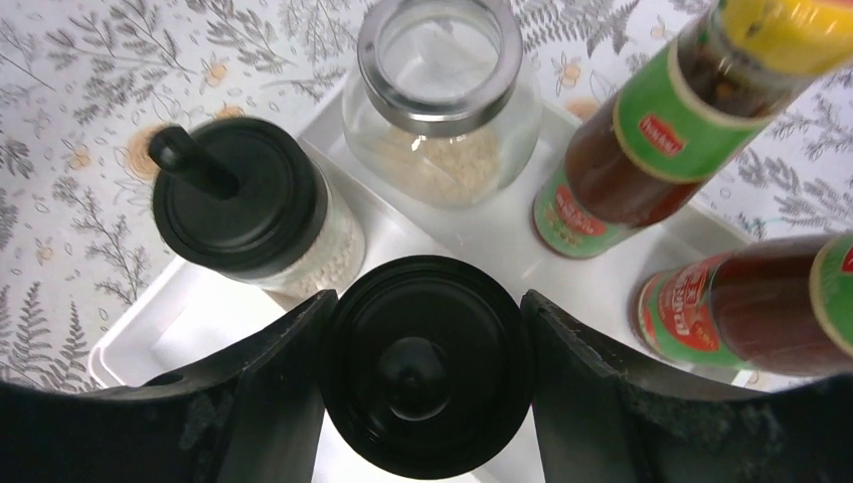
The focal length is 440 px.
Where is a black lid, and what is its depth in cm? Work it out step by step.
Pixel: (428, 377)
Edges: (320, 367), (533, 367)
Size in pixels = 533 - 320 = 213 px
Real size ~ 5.7 cm
Distance from the camera = focal length * real size / size in pixels = 440 * 5.7 / 213 = 11.8 cm
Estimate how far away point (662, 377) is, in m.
0.074
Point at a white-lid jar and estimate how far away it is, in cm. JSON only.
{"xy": [443, 101], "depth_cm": 17.4}
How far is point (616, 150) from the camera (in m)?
0.147
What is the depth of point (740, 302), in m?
0.159
